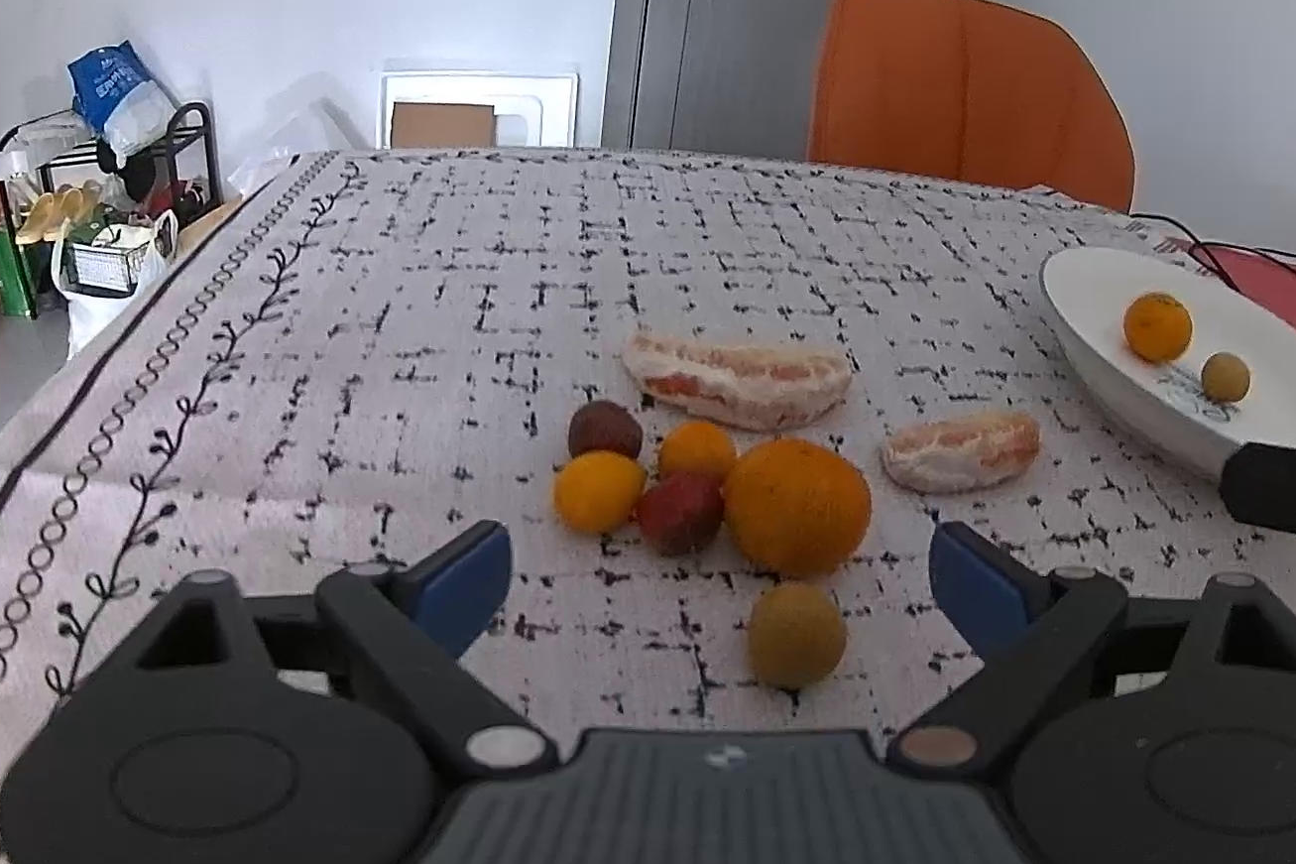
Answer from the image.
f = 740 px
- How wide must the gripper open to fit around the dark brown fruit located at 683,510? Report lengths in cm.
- The dark brown fruit located at 683,510: about 2.5 centimeters.
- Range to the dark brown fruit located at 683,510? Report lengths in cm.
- 19.9 centimeters from the camera.
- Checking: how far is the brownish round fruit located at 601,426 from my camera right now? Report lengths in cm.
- It's roughly 22.5 centimeters from the lens.
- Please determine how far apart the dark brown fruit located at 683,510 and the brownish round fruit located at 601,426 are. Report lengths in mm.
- Approximately 43 millimeters.
